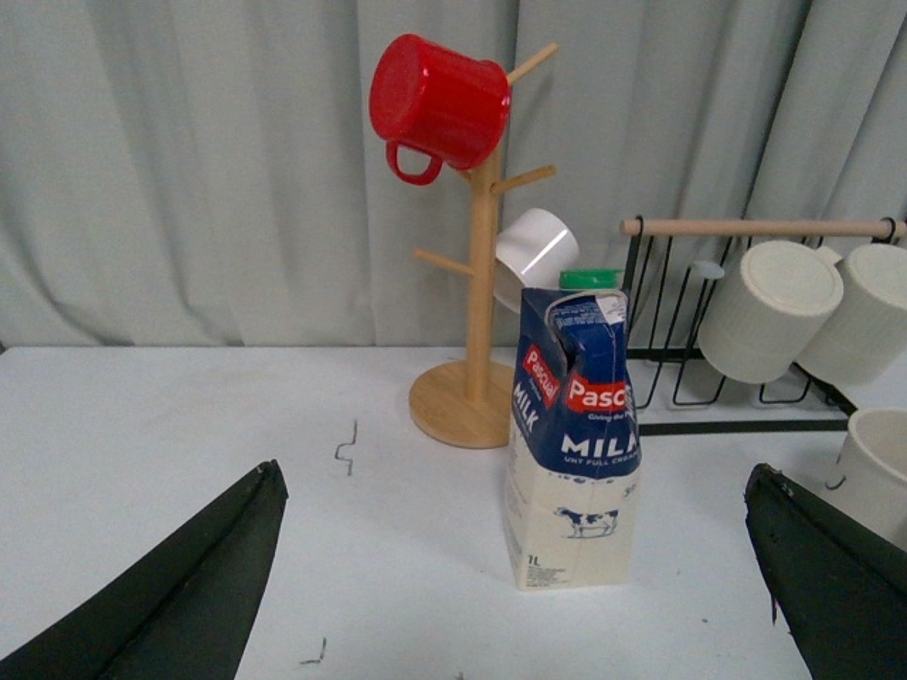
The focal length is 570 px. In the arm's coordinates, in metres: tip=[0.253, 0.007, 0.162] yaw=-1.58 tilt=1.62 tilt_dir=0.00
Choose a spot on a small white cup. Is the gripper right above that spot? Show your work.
Small white cup: pixel (536, 247)
Spot straight below the gripper: below the image
Error right in the image ~ 0.062 m
Error up in the image ~ 0.371 m
Image right, in the arm's axes = (cos(yaw), sin(yaw)) = (cos(-1.58), sin(-1.58)) = (-0.009, -1.000)
Image up, in the arm's axes = (-sin(yaw), cos(yaw)) = (1.000, -0.009)
Move = error right * image right + error up * image up = 0.062 * (-0.009, -1.000) + 0.371 * (1.000, -0.009) = (0.370, -0.065) m
Target = tip + move = (0.253, 0.007) + (0.370, -0.065) = (0.623, -0.058) m
Length of the move = sqrt(0.370**2 + (-0.065)**2) = 0.376 m
Lined up (within 0.02 m)? 0.376 >= 0.02, so no
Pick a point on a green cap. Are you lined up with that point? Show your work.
Green cap: pixel (593, 282)
Spot straight below the gripper: below the image
Error right in the image ~ 0.065 m
Error up in the image ~ 0.197 m
Image right, in the arm's axes = (cos(yaw), sin(yaw)) = (cos(-1.58), sin(-1.58)) = (-0.009, -1.000)
Image up, in the arm's axes = (-sin(yaw), cos(yaw)) = (1.000, -0.009)
Move = error right * image right + error up * image up = 0.065 * (-0.009, -1.000) + 0.197 * (1.000, -0.009) = (0.196, -0.067) m
Target = tip + move = (0.253, 0.007) + (0.196, -0.067) = (0.449, -0.060) m
Length of the move = sqrt(0.196**2 + (-0.067)**2) = 0.207 m
Lined up (within 0.02 m)? 0.207 >= 0.02, so no
